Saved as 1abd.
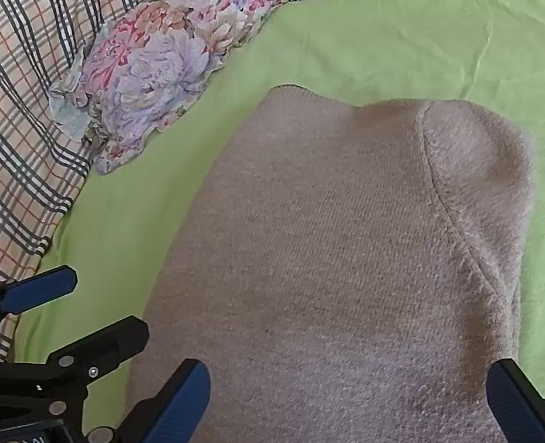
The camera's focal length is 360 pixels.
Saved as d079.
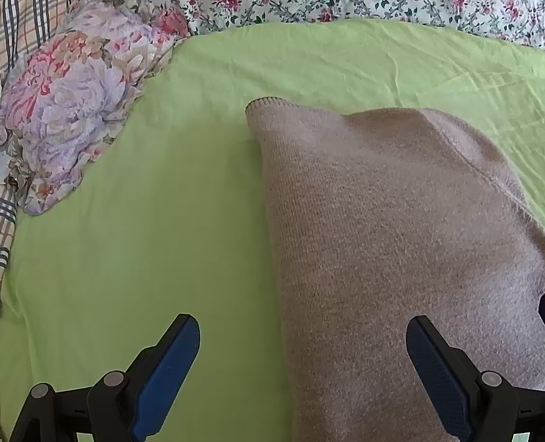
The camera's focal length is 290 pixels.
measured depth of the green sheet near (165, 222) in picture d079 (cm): 28.9
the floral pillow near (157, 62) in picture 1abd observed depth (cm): 54.5
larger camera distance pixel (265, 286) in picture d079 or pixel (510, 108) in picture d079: pixel (510, 108) in picture d079
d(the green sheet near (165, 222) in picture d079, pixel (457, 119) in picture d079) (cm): 32.8
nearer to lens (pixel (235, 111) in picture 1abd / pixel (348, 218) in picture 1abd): pixel (348, 218) in picture 1abd
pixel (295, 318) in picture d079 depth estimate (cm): 16.1
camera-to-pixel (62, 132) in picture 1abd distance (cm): 54.3
